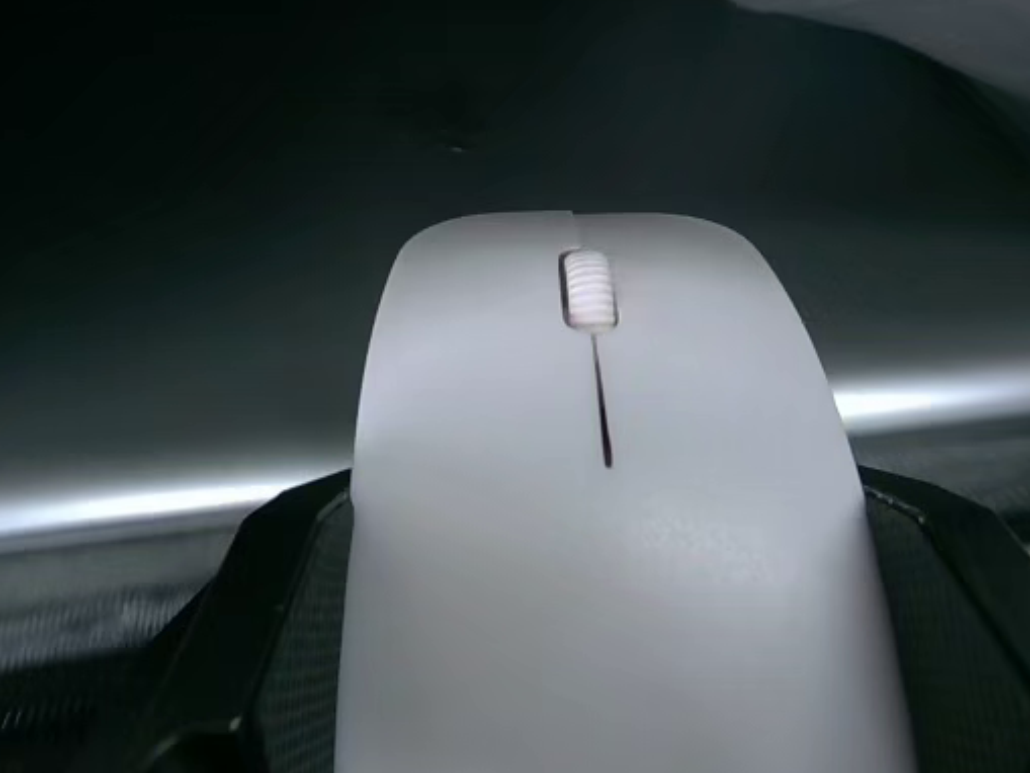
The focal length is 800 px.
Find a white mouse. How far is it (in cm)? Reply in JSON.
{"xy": [620, 693], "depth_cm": 7.3}
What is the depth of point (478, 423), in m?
0.09
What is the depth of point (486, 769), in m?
0.07
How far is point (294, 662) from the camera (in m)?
0.06
